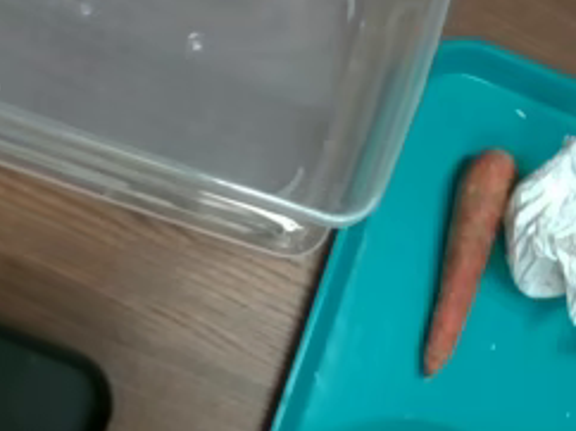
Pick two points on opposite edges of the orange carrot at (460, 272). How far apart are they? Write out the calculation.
Physical size ≈ 12.3 cm
Opposite edges: (433, 372), (495, 150)
Apparent size = √((495 - 433)² + (372 - 150)²) = 230 px
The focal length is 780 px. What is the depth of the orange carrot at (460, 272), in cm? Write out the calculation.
Distance from the camera = focal length × physical size / apparent size = 780 × 12.3 / 230 = 41.7 cm
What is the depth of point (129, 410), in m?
0.404
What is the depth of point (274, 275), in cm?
42.0
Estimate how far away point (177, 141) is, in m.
0.412
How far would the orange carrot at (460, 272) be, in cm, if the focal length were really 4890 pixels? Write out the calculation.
Distance from the camera = focal length × physical size / apparent size = 4890 × 12.3 / 230 = 261.5 cm
